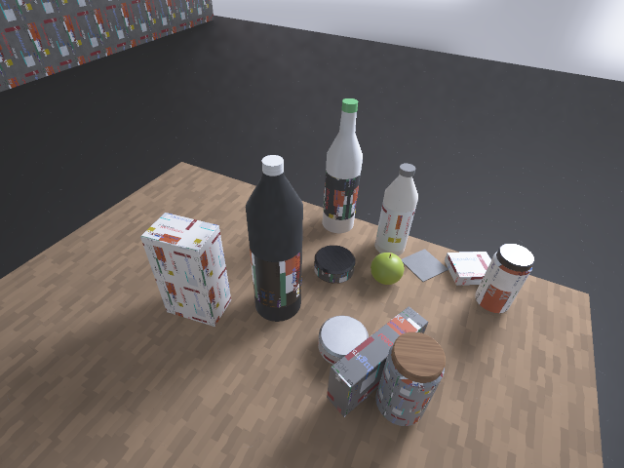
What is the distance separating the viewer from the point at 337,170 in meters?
0.781

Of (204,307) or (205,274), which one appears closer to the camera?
(205,274)

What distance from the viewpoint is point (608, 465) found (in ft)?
3.778

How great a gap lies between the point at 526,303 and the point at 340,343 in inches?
15.75

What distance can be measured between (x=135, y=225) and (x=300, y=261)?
473 mm

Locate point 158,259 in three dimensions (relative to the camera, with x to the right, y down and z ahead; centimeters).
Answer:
(-24.6, 4.1, 60.4)

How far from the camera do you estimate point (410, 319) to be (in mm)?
598

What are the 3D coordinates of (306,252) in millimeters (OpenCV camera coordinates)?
(-12, 40, 838)

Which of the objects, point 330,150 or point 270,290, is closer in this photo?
point 270,290

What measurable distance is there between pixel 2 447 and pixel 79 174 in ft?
6.872

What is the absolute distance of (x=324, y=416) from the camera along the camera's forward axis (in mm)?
568

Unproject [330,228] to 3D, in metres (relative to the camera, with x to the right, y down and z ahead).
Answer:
(0.042, -0.013, 0.888)

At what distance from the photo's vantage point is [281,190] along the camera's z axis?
1.757ft

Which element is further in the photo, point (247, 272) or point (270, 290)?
point (247, 272)

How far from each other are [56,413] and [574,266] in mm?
2058

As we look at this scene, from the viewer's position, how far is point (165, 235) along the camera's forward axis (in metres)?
0.583

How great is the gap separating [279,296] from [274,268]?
0.071 meters

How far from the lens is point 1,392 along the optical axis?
58.0cm

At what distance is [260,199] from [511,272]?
449 millimetres

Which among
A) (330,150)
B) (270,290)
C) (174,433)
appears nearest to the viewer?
(174,433)

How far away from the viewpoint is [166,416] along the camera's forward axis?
0.560m

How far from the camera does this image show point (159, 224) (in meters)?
0.601

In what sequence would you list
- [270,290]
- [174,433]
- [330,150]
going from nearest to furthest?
1. [174,433]
2. [270,290]
3. [330,150]
